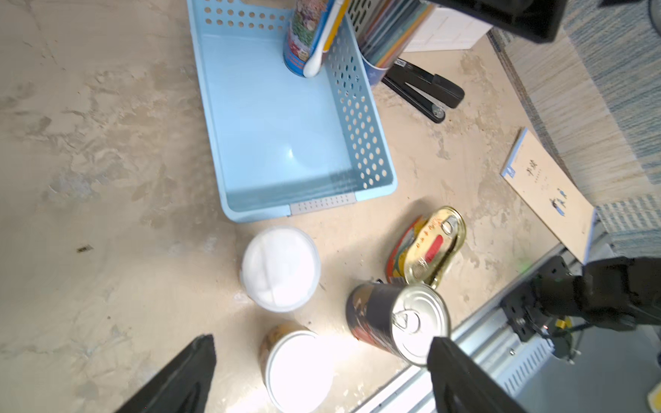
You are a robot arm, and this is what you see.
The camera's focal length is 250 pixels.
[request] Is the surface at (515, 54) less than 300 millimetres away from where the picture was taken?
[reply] no
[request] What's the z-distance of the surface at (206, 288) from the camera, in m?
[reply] Its depth is about 0.289 metres.
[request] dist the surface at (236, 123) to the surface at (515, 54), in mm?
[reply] About 713 millimetres apart.
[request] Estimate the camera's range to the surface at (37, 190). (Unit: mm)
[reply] Maybe 255 millimetres.
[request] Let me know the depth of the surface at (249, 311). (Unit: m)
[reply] Approximately 0.299 metres.
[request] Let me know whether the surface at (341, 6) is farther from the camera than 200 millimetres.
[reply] yes
